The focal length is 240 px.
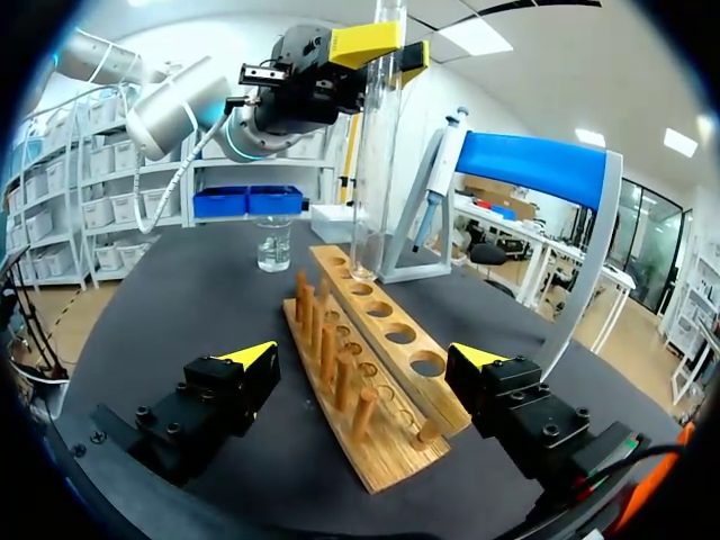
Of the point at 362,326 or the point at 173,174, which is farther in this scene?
the point at 173,174

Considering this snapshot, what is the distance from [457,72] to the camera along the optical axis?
2.34 metres

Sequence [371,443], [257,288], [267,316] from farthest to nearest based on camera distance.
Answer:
1. [257,288]
2. [267,316]
3. [371,443]

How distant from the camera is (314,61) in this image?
0.353 feet

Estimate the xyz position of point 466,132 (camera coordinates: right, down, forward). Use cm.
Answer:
(14.7, -18.9, 28.4)

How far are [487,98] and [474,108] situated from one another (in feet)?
1.54

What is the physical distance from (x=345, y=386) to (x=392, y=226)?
2829mm

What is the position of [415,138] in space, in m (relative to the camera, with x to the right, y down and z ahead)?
(0.615, -1.501, 2.554)

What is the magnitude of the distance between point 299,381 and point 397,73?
249 millimetres

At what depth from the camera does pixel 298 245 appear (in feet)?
1.69

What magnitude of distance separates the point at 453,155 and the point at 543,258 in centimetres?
167.7

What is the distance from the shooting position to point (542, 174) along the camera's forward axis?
195 millimetres

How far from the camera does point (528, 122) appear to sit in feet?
10.47

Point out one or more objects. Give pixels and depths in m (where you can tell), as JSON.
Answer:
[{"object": "pipette", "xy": [438, 169], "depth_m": 0.292}, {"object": "beaker", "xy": [275, 243]}]

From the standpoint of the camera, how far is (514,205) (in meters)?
2.68

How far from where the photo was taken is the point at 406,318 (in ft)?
0.54

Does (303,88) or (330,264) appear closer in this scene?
(303,88)

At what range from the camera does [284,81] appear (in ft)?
0.43
